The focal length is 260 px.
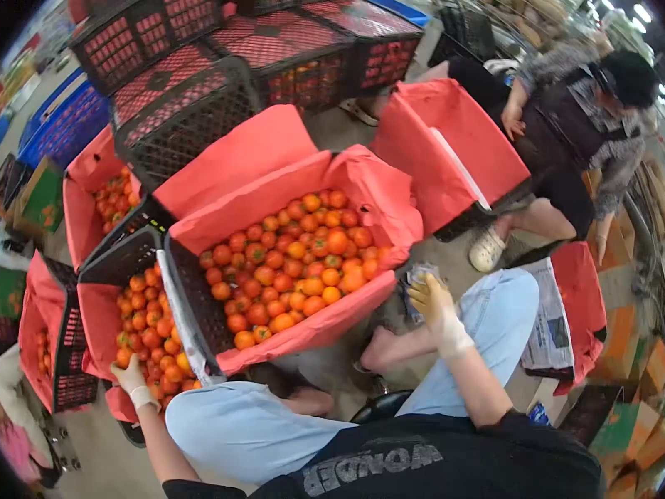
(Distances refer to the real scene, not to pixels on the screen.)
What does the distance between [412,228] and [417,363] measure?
421 millimetres

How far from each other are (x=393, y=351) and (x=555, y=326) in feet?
1.816

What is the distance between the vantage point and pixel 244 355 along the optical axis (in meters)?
0.442

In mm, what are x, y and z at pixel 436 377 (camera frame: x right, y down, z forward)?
(219, 271, 463)

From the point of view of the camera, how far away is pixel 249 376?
648 millimetres

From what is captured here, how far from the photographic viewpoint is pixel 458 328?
1.308 ft

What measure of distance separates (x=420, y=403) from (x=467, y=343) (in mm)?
169

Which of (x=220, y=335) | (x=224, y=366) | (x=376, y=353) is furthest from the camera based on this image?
(x=376, y=353)

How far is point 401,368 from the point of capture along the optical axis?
28.50 inches

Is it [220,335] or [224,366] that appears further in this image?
[220,335]

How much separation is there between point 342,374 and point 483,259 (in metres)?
0.612

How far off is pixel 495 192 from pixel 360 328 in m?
0.707

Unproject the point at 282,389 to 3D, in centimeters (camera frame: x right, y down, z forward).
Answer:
(-13.9, 37.9, 61.3)

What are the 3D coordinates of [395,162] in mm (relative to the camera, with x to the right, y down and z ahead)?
(215, -298, 827)

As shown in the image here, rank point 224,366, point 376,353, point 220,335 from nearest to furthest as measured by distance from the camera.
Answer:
point 224,366 → point 220,335 → point 376,353

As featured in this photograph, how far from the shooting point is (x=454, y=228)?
2.512 feet

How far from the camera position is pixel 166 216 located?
0.637 metres

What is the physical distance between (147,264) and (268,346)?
19.92 inches

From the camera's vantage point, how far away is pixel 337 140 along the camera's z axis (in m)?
1.031

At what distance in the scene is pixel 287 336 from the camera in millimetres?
464

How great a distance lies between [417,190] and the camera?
78.9 cm

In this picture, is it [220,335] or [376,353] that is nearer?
[220,335]
